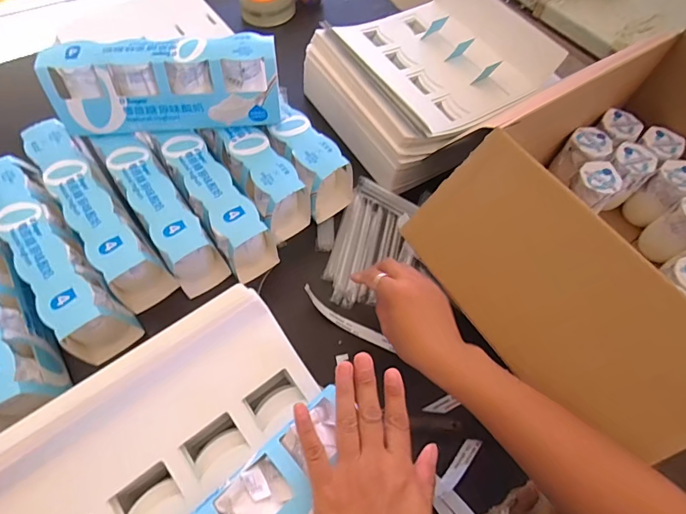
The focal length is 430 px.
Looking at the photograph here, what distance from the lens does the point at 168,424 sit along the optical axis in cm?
38.3

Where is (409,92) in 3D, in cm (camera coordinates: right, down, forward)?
(9.9, -24.7, 64.1)

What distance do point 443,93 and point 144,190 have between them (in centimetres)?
45.1

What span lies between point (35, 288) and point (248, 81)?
0.33 m

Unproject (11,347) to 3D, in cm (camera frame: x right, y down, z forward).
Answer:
(-33.4, 9.0, 43.4)

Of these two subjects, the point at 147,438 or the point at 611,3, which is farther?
the point at 611,3

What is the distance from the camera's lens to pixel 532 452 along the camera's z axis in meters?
0.37

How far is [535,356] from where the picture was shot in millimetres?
513

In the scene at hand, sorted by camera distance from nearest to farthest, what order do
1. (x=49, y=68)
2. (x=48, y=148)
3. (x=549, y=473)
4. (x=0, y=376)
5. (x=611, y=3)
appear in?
(x=549, y=473), (x=0, y=376), (x=49, y=68), (x=48, y=148), (x=611, y=3)

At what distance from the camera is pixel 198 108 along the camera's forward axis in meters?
0.53

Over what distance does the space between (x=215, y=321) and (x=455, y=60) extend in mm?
560

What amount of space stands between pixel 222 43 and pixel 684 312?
53.7 centimetres

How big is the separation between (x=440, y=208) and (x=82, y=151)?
0.47 metres

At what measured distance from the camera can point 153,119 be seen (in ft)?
1.76

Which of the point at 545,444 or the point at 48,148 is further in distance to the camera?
the point at 48,148

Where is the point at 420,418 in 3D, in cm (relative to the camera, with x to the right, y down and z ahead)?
(8.8, 18.4, 50.3)

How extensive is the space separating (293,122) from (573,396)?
1.548 ft

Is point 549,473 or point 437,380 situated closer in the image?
point 549,473

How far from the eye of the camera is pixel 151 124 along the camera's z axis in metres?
0.55

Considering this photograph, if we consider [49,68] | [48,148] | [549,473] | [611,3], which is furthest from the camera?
[611,3]

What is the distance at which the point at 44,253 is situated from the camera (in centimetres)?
47.4

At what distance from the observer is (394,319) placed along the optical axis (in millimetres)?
433

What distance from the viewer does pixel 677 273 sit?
499 mm
